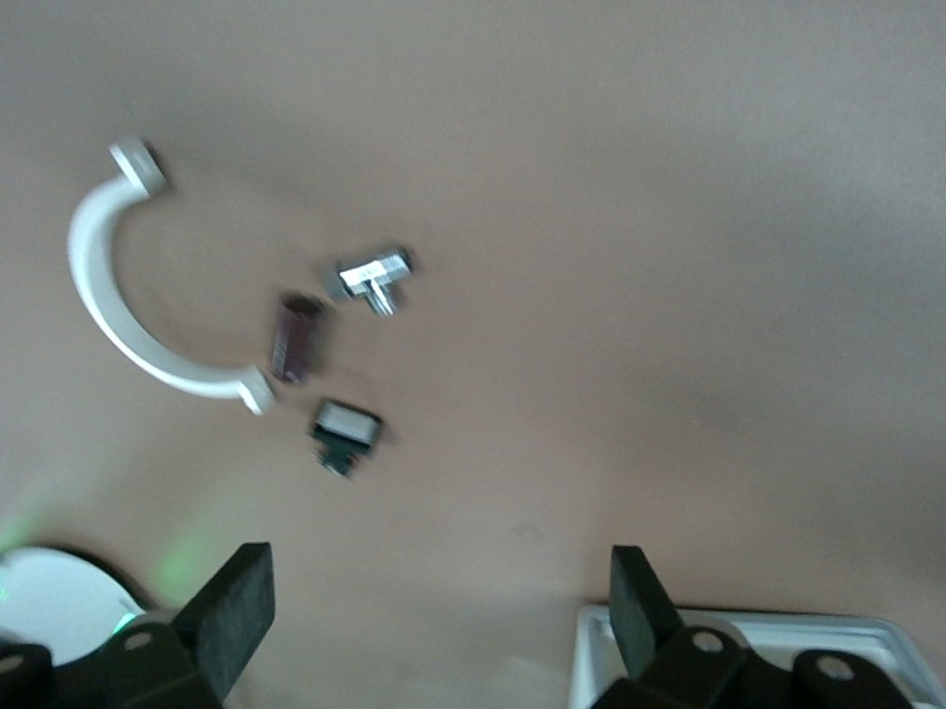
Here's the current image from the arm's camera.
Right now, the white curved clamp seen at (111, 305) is 38.1 centimetres from the gripper tips.
